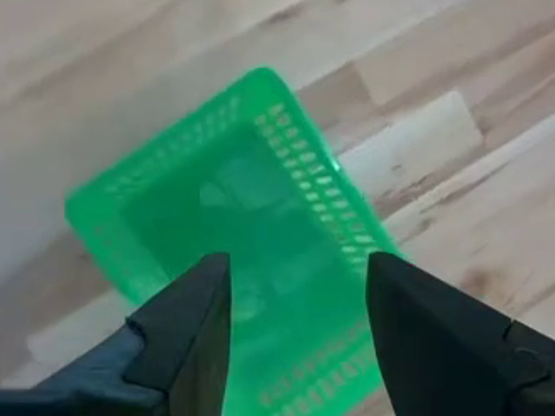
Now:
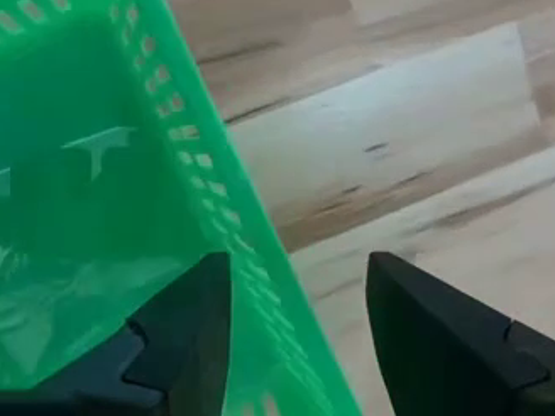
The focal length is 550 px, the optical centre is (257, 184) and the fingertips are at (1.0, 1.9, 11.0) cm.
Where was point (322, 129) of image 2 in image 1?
[367, 161]
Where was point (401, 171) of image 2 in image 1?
[413, 178]
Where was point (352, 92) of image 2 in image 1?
[380, 139]
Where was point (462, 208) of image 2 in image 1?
[451, 192]
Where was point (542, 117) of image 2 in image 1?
[484, 136]
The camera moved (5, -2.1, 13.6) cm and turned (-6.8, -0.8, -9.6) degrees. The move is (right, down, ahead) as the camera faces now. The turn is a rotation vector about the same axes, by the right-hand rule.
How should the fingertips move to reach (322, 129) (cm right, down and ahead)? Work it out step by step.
Match in image 1: (367, 161)
Lens distortion: small
Without the rotation = (367, 161) rotated by (6.8, 0.8, 9.6) degrees = (384, 115)
Disparity in x = 384 - 322 = 62 px
Pixels from centre = 384 - 257 = 127 px
Depth = (focal length * move right - pixels from centre * move ahead) / disparity = (550 * 5 - 127 * 13.6) / 62 = (2750 - 1727.2) / 62 = 1022.8 / 62 = 16.5 cm
Right of the camera = (x - centre x) * depth / focal length = (322 - 257) * 16.5 / 550 = 1.9 cm
Down from the camera = (y - centre y) * depth / focal length = (129 - 184) * 16.5 / 550 = -1.6 cm
From the fingertips = (right, down, depth) - fingertips = (1.9, -1.6, 16.5) - (1.0, 1.9, 11.0) = (0.9, -3.5, 5.5) cm
Would closing now pinch that exact spot? no
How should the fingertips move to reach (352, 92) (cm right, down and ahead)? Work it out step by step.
Match in image 1: (380, 139)
Lens distortion: small
Without the rotation = (380, 139) rotated by (6.8, 0.8, 9.6) degrees = (401, 95)
Disparity in x = 401 - 352 = 49 px
Pixels from centre = 401 - 257 = 144 px
Depth = (focal length * move right - pixels from centre * move ahead) / disparity = (550 * 5 - 144 * 13.6) / 49 = (2750 - 1958.4) / 49 = 791.6 / 49 = 16.2 cm
Right of the camera = (x - centre x) * depth / focal length = (352 - 257) * 16.2 / 550 = 2.8 cm
Down from the camera = (y - centre y) * depth / focal length = (92 - 184) * 16.2 / 550 = -2.7 cm
From the fingertips = (right, down, depth) - fingertips = (2.8, -2.7, 16.2) - (1.0, 1.9, 11.0) = (1.8, -4.6, 5.2) cm
Would closing now pinch that exact spot? no
